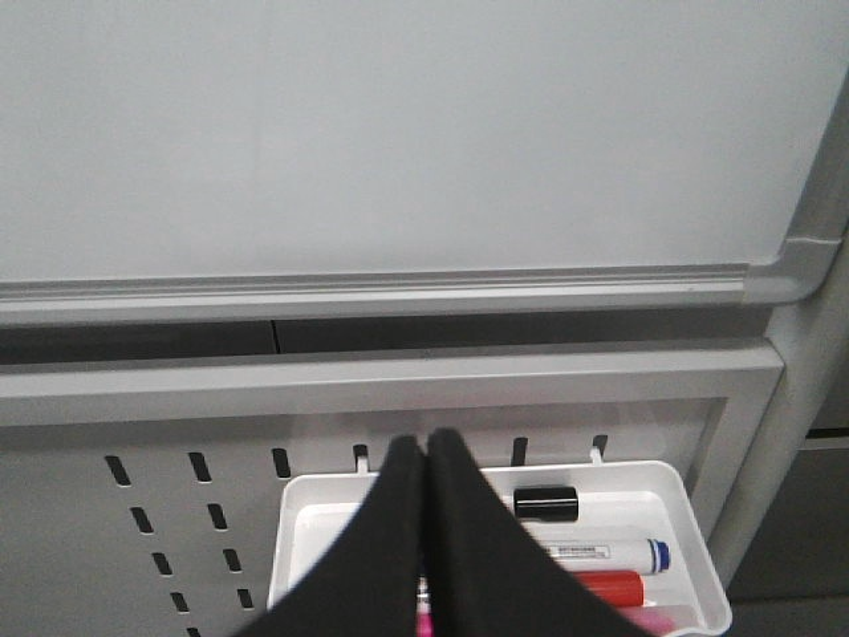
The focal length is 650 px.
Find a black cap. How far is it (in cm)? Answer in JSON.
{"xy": [547, 504], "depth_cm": 33.1}
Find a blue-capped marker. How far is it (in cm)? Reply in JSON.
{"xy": [604, 554], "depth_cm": 31.3}
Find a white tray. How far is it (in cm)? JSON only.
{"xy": [637, 474], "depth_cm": 33.9}
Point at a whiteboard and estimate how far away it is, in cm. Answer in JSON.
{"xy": [398, 132], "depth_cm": 21.4}
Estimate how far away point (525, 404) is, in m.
0.297
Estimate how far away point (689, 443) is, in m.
0.333
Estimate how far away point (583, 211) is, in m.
0.236
